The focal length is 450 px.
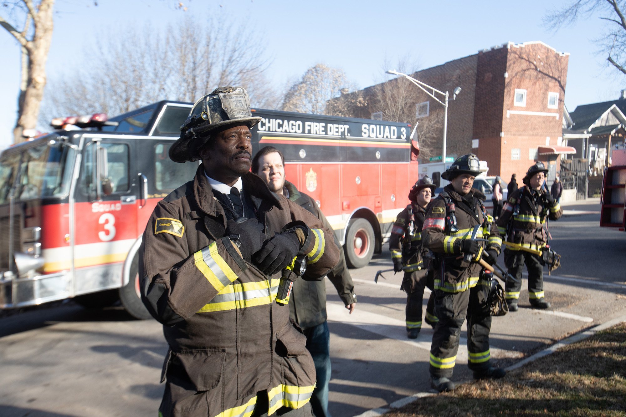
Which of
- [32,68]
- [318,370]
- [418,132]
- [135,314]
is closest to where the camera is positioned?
[318,370]

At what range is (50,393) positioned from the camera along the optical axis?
4098 mm

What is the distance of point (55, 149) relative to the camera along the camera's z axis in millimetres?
5734

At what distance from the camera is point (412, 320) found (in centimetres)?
522

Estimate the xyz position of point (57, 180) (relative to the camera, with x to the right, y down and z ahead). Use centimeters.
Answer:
(-319, -35, 563)

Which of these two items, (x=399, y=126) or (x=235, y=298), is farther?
(x=399, y=126)

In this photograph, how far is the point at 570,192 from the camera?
26.4 metres

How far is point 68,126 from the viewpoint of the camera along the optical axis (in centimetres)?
589

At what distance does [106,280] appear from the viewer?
5906 millimetres

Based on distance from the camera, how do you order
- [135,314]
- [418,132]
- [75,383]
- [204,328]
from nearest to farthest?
[204,328]
[75,383]
[135,314]
[418,132]

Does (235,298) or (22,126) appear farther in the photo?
(22,126)

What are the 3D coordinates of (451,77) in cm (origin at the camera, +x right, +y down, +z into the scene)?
(961, -914, 3144)

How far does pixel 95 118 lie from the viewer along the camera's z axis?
5.95 metres

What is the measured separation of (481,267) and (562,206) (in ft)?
74.6

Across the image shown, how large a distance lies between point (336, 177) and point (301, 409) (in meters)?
7.28

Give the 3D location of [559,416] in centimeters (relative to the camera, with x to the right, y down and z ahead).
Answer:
(167, 141, 306)

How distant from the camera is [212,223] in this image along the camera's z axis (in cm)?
174

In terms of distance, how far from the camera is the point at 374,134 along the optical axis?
991 centimetres

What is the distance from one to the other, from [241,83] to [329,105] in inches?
508

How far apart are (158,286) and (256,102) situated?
1722cm

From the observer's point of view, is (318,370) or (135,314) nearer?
(318,370)

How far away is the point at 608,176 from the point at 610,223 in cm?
110

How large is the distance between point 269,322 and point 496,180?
14832mm
